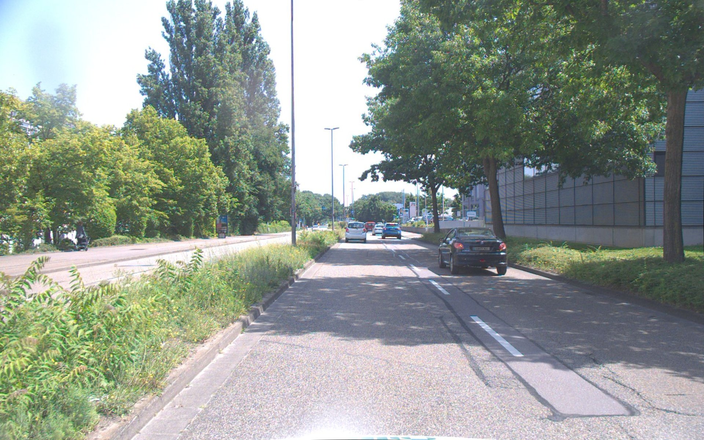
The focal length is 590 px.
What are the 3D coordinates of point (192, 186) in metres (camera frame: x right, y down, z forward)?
(-14.19, -2.47, 50.85)

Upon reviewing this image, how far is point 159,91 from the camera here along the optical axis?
76929 millimetres

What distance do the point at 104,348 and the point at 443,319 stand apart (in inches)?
240

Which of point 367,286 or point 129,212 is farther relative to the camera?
point 129,212

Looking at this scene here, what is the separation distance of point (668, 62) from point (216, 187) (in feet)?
173

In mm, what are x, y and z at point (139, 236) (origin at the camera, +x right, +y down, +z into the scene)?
(-16313, 1410, 44303)

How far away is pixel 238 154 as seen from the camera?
70232 millimetres

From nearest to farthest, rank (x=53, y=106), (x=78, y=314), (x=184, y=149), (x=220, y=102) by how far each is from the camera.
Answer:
(x=78, y=314)
(x=53, y=106)
(x=184, y=149)
(x=220, y=102)

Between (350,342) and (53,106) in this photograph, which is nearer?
(350,342)

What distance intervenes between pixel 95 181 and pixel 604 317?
32.3 m

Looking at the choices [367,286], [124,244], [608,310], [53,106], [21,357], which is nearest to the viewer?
[21,357]

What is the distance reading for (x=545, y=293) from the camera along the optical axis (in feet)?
45.3

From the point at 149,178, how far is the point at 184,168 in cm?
655

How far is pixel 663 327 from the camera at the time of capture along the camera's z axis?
30.6 ft

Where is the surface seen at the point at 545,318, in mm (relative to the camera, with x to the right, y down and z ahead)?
(3206, 1669, 10126)

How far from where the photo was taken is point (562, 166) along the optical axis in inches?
1132

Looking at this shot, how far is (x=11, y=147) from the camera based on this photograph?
23.6 meters

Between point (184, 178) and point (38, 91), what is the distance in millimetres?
17619

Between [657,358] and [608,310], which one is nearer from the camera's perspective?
[657,358]

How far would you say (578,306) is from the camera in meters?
11.6

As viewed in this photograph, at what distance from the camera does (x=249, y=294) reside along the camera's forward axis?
377 inches

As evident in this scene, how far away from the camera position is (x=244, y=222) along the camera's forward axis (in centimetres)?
7927

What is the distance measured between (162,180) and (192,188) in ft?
11.2
